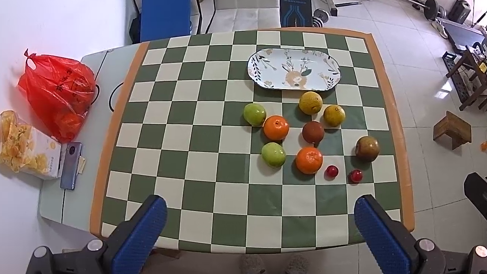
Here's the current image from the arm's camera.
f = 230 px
Asked which side of the phone the green apple located at (254, 114) is on, which answer would be the truth, right or left?
right
To pass between the green apple located at (254, 114) and the brownish apple located at (367, 148) without going around either, which side of the green apple located at (254, 114) should the fingers skim past, left or right?
right
Suppose a robot must pull the brownish apple located at (367, 148), not push it, so it ends up further off-centre in the image. Which side of the brownish apple located at (367, 148) should the gripper hold, left or right?
right
Looking from the camera, on which side of the phone would you fail to find the dark brown-red fruit located at (313, 132), left or right?
left
